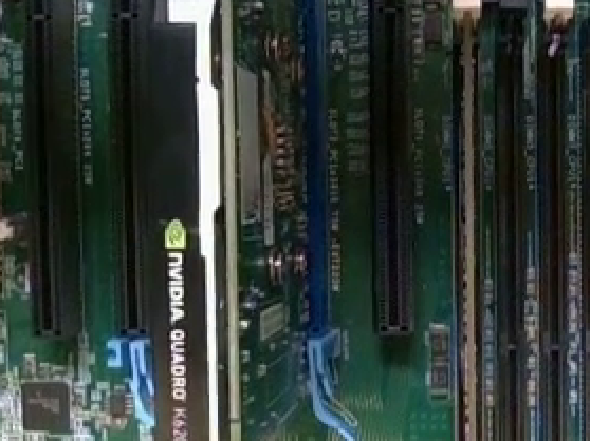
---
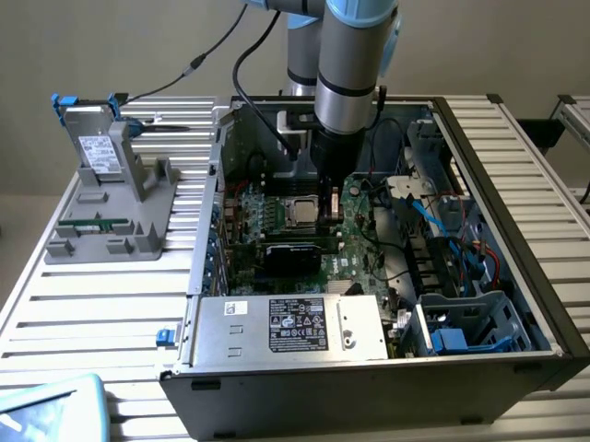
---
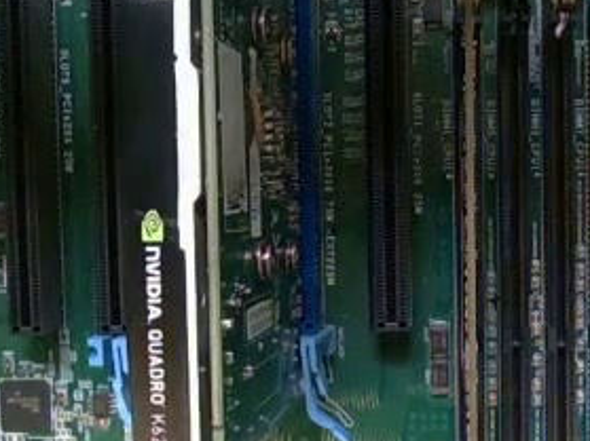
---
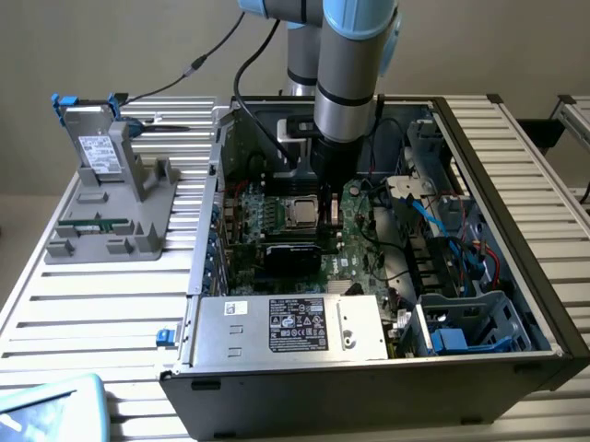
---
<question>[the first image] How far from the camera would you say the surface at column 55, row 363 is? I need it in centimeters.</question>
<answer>Approximately 21.7 cm.</answer>
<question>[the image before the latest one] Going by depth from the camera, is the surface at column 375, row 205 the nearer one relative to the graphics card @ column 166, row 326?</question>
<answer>No.</answer>
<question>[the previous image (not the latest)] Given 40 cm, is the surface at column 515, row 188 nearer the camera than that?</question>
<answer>Yes.</answer>
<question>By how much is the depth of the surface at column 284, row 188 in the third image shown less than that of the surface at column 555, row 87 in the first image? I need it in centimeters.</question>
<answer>2.6 cm.</answer>
